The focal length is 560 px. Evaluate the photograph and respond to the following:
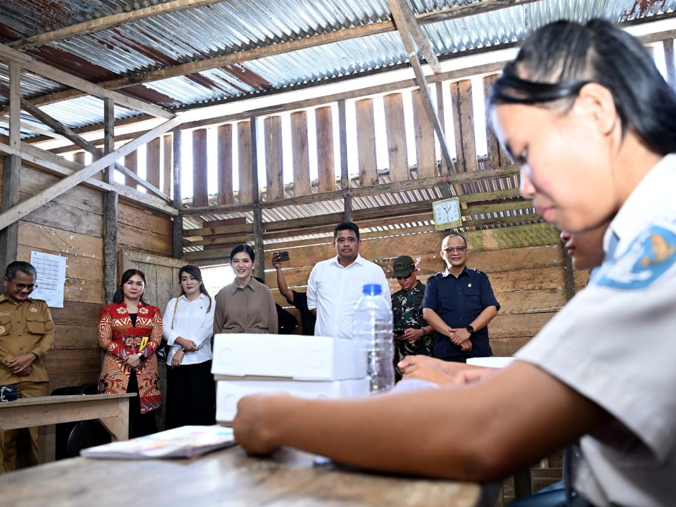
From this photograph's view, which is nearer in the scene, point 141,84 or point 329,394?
point 329,394

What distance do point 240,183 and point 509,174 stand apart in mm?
3279

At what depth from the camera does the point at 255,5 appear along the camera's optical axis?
5004 millimetres

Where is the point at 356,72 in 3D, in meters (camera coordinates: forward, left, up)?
(6.48, -0.22, 2.08)

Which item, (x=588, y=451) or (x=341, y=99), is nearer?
(x=588, y=451)

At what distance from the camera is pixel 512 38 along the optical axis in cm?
593

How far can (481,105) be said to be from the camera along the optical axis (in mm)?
6327

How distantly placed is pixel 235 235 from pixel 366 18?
3.12 m

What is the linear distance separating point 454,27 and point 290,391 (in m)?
5.20

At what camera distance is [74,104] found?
6.65 m

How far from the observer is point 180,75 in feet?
19.5

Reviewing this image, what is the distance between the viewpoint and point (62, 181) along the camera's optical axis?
580 cm

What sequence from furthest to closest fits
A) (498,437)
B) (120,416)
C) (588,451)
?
(120,416)
(588,451)
(498,437)

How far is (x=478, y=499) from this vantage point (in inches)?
23.8

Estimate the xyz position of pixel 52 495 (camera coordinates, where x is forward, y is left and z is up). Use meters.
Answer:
(0.70, 0.35, -0.30)

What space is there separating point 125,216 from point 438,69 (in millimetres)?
4022

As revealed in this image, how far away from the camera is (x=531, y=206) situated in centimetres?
613

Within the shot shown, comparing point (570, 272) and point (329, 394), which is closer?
point (329, 394)

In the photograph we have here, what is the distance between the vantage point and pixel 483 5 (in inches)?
196

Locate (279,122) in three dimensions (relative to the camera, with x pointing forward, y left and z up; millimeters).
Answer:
(7102, 737, 1643)

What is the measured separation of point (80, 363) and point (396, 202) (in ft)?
13.8

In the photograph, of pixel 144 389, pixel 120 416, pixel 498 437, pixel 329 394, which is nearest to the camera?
pixel 498 437

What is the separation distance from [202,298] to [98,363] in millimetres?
1493
